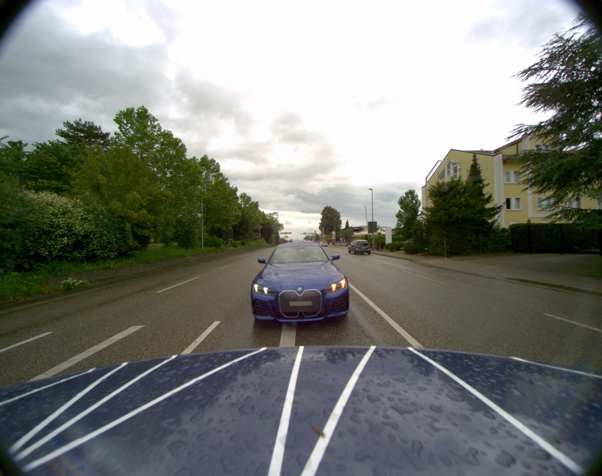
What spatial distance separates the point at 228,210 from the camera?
24784 millimetres

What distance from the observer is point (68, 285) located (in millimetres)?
7504

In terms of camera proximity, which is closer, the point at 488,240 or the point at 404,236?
the point at 488,240

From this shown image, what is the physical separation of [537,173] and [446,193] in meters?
6.65

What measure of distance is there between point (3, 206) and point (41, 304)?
354cm

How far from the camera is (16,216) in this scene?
266 inches

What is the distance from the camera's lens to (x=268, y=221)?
65.8 m

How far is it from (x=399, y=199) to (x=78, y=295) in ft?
158

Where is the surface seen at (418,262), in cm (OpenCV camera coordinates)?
(822, 155, 1491)

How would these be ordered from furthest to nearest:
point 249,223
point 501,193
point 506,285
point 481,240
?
1. point 249,223
2. point 501,193
3. point 481,240
4. point 506,285

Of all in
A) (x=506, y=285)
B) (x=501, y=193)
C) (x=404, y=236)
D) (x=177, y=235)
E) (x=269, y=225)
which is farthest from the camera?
(x=269, y=225)

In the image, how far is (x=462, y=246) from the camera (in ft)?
49.5

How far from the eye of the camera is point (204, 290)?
7.60 m

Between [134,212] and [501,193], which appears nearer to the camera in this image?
[134,212]

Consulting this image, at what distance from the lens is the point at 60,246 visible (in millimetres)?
7914

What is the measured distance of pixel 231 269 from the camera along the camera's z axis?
13114mm

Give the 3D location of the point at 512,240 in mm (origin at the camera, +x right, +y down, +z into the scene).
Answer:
(15450, 11, 15554)

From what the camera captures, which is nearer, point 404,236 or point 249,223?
point 249,223

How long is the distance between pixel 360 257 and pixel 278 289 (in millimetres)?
16744

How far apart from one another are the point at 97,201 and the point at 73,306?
19.5 feet

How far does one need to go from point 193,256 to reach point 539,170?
2072 cm

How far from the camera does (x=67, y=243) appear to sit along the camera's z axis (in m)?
8.15

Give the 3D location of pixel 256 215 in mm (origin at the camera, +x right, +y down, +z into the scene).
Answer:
(-10050, -5379, 46604)
